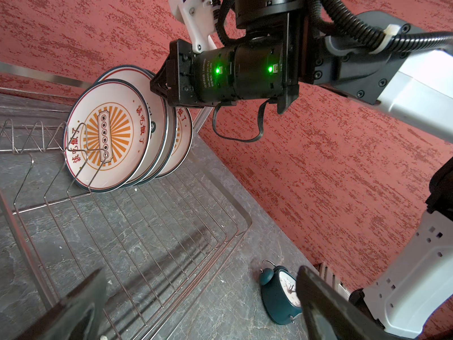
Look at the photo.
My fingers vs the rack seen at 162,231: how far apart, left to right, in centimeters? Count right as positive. -7.2
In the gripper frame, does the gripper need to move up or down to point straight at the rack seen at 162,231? down
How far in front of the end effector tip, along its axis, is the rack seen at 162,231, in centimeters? 22.3
